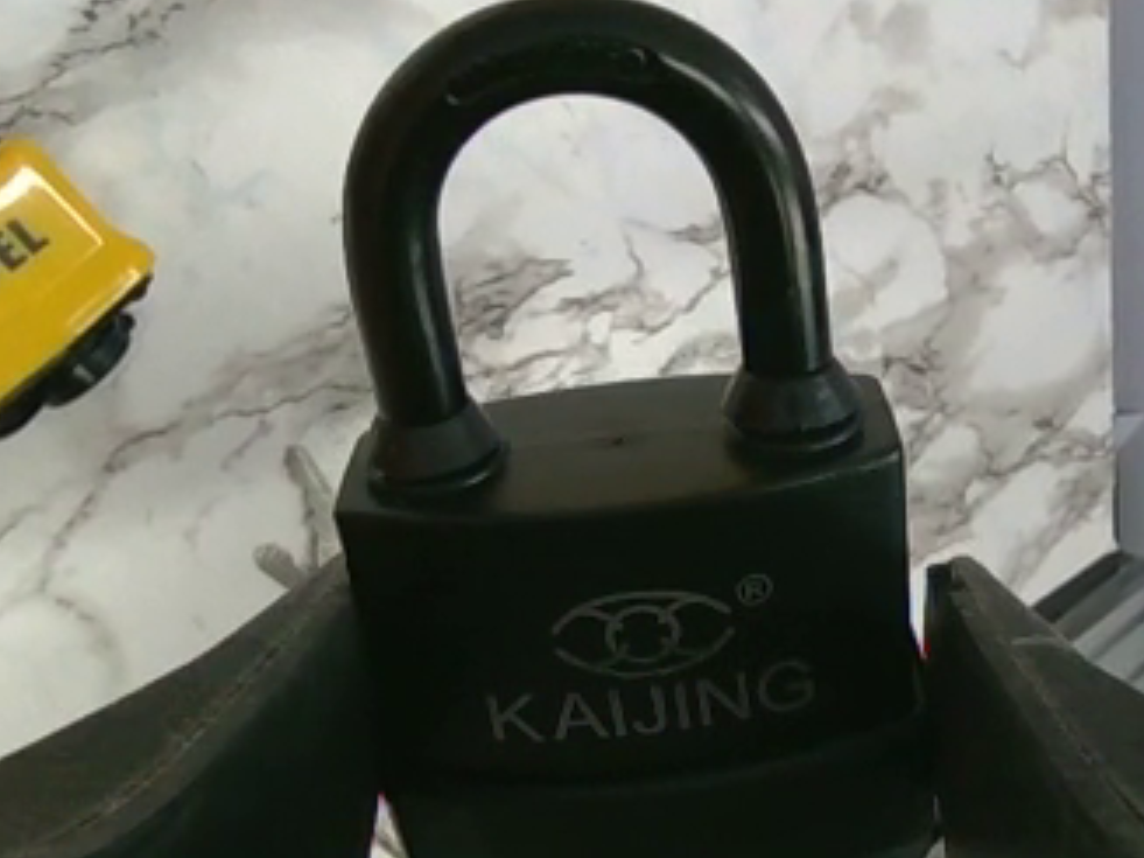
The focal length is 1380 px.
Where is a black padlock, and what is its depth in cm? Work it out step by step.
Pixel: (631, 590)
Edges: (347, 469), (895, 426)
Apparent span = √((895 − 347)² + (469 − 426)²) = 550 px
True span ≈ 5.0 cm
Distance from the camera = focal length × true span / apparent span = 1380 × 5.0 / 550 = 12.5 cm
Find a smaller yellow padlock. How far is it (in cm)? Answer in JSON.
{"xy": [1, 285], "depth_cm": 25.7}
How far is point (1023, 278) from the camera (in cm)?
55.4
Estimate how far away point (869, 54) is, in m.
0.46
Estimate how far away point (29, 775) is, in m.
0.09
